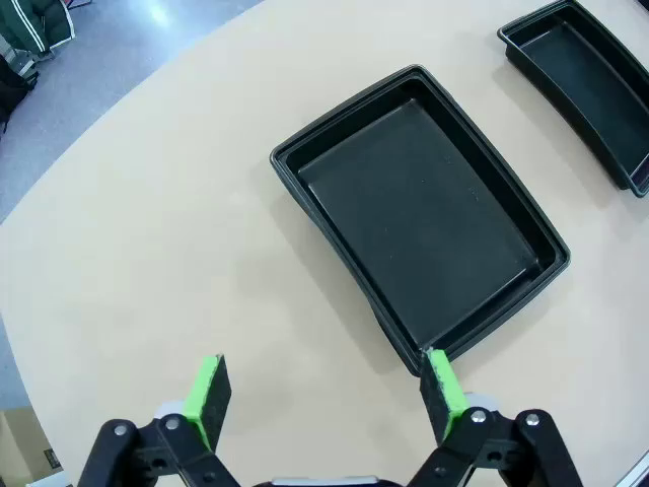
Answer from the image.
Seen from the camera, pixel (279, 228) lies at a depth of 0.275 m.
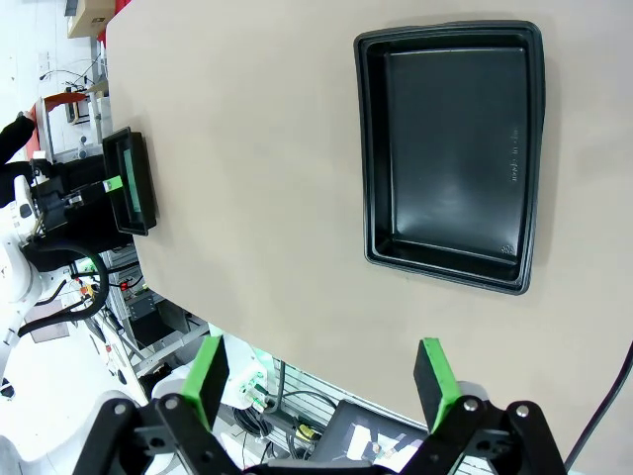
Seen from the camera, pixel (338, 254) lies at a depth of 0.368 m.
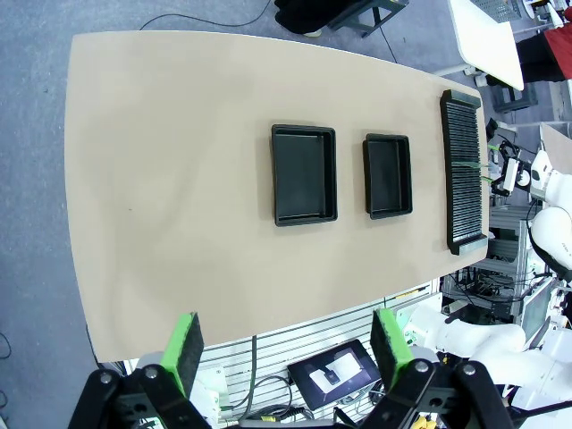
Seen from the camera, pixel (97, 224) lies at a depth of 0.472 m.
